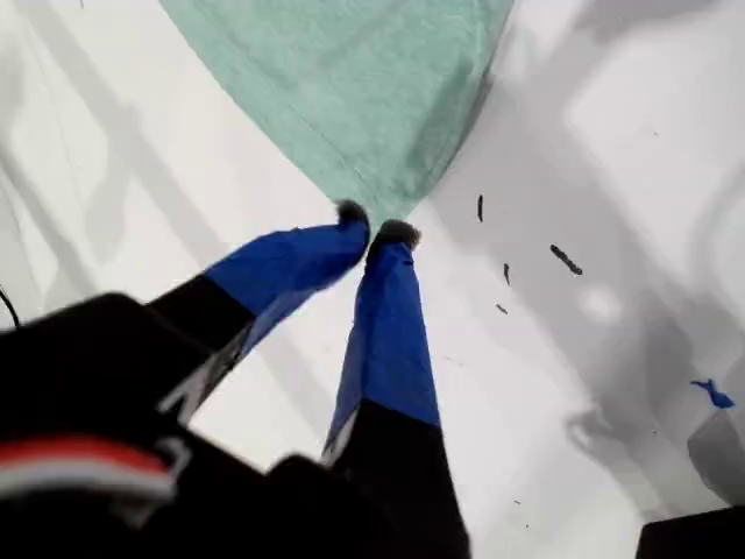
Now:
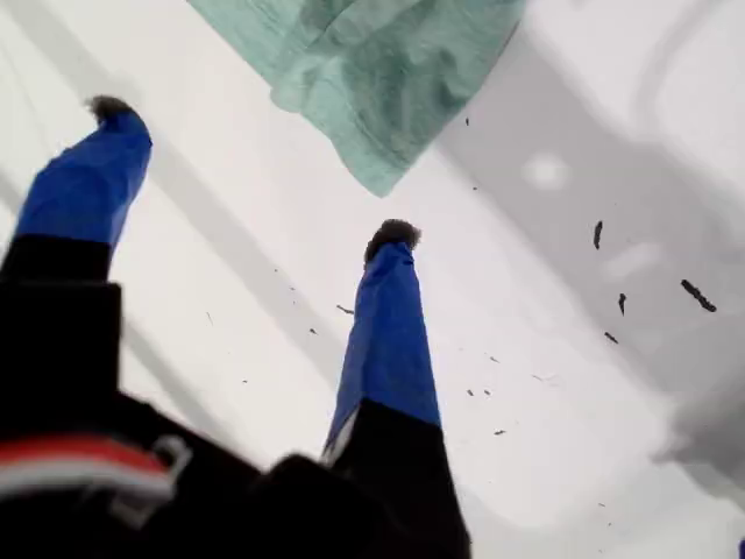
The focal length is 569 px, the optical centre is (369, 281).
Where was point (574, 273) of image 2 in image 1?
[465, 244]
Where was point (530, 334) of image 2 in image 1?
[438, 312]
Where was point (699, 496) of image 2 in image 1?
[600, 483]
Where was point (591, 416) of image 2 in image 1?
[497, 396]
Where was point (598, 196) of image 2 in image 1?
[475, 168]
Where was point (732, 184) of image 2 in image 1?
[570, 146]
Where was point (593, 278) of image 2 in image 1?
[480, 249]
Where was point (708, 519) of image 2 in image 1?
[613, 511]
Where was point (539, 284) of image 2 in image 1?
[440, 259]
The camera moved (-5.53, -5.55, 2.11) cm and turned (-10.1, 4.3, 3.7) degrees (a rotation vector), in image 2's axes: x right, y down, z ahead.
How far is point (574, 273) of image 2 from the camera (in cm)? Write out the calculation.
Same point in image 1: (465, 244)
Lens distortion: small
Corrected for the turn = (465, 244) rotated by (10.1, -4.3, -3.7) degrees = (418, 137)
Parallax in x = 418 - 574 = -156 px
Pixels from centre = 418 - 369 = 49 px
Depth = (focal length · move right - pixels from centre · move ahead) / parallax = (569 · (-5.53) - 49 · 2.11) / (-156) = (-3146.57 - 103.39) / (-156) = -3249.96 / (-156) = 20.8 cm
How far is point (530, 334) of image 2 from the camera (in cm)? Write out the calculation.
Same point in image 1: (438, 312)
Lens distortion: small
Corrected for the turn = (438, 312) rotated by (10.1, -4.3, -3.7) degrees = (394, 208)
Parallax in x = 394 - 530 = -136 px
Pixels from centre = 394 - 369 = 25 px
Depth = (focal length · move right - pixels from centre · move ahead) / parallax = (569 · (-5.53) - 25 · 2.11) / (-136) = (-3146.57 - 52.75) / (-136) = -3199.32 / (-136) = 23.5 cm
